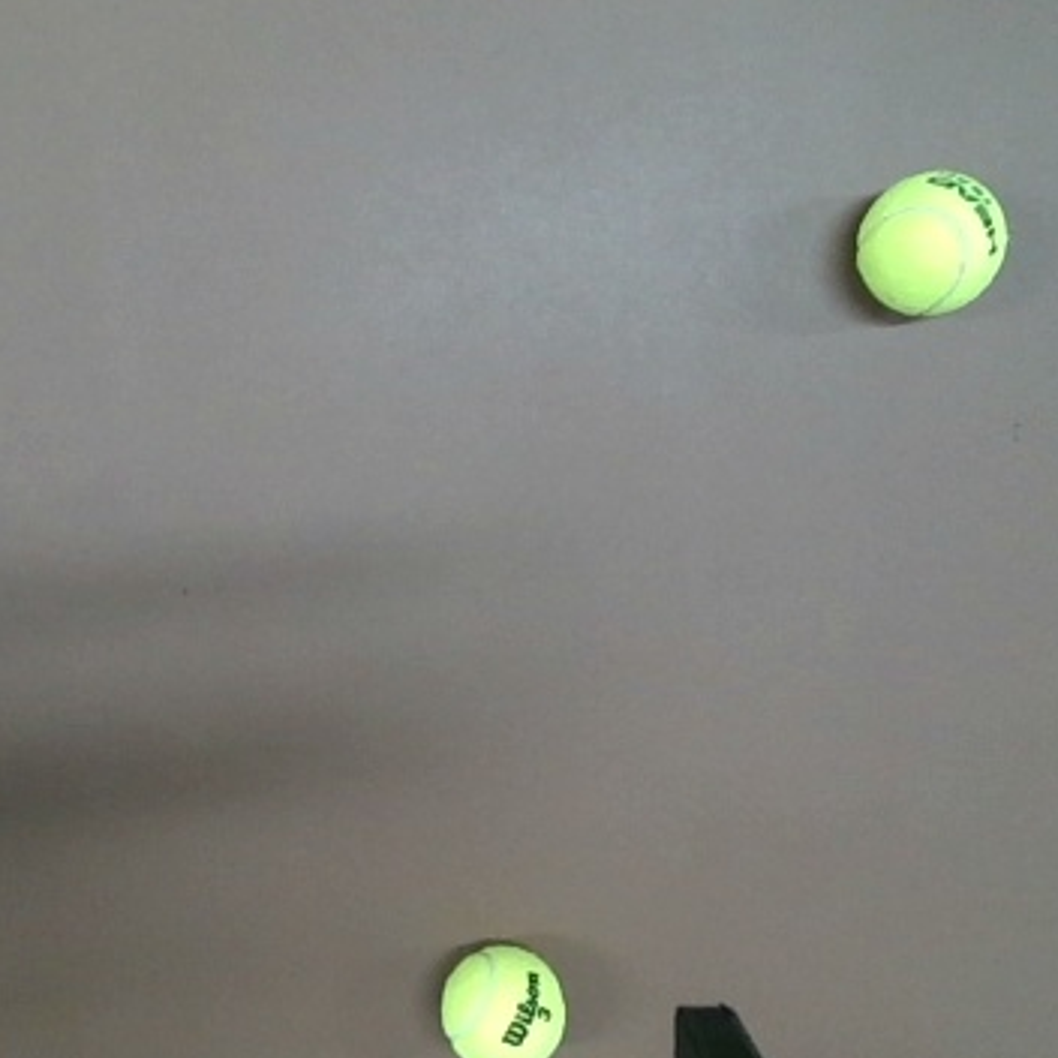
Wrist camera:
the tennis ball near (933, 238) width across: 6.7 centimeters
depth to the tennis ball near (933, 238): 53.9 centimeters
